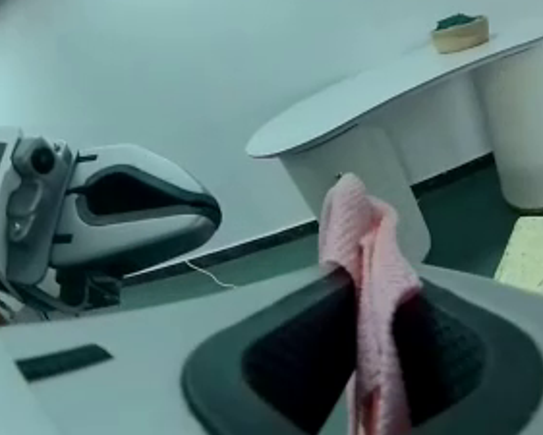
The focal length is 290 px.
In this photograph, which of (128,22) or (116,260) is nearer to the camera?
(116,260)

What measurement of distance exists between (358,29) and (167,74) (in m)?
0.996

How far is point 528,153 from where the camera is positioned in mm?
785

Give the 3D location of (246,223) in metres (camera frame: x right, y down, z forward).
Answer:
(-0.150, 0.036, 1.850)

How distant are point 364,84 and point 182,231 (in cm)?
99.8

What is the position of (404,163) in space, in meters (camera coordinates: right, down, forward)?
(0.681, -0.256, 1.384)

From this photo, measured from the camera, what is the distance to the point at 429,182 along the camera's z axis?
141.8 cm

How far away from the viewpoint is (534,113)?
0.678 metres

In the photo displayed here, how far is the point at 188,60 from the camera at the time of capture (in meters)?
1.335

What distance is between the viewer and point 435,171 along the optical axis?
1.372 m

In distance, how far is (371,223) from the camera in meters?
0.111

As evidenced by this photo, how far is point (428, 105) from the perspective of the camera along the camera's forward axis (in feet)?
3.843

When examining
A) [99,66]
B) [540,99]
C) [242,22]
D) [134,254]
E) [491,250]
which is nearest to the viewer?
[134,254]

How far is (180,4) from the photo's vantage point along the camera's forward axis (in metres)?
1.178

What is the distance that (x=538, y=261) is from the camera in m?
0.462

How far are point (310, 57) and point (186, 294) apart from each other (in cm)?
159.9

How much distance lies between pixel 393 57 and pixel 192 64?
98.9 centimetres

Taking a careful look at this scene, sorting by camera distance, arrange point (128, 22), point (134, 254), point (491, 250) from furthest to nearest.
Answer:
1. point (128, 22)
2. point (491, 250)
3. point (134, 254)

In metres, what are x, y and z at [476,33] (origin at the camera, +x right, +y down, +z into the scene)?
(0.646, -0.568, 0.642)

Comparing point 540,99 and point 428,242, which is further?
point 428,242

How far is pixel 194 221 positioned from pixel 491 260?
118.5 centimetres

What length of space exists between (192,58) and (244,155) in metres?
0.560
